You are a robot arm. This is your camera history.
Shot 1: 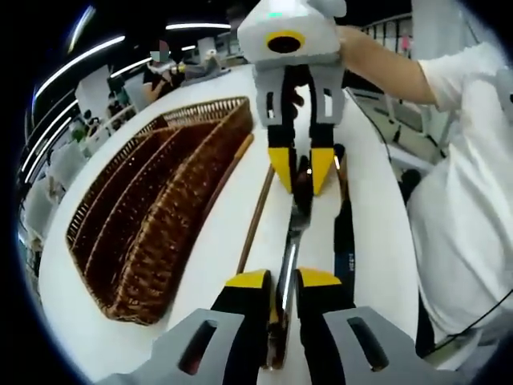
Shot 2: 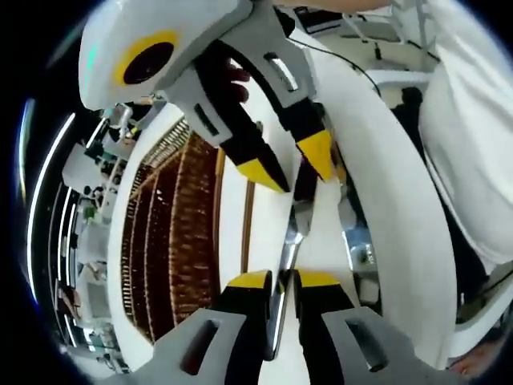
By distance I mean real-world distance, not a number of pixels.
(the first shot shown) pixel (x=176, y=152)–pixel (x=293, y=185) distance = 17.5 cm.
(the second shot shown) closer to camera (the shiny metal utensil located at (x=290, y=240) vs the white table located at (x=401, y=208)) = The white table.
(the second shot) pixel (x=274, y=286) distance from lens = 12.5 cm.
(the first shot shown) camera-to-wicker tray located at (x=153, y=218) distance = 10.2 cm.
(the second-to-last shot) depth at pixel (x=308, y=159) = 20.4 cm.
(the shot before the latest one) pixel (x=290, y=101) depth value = 14.5 cm.
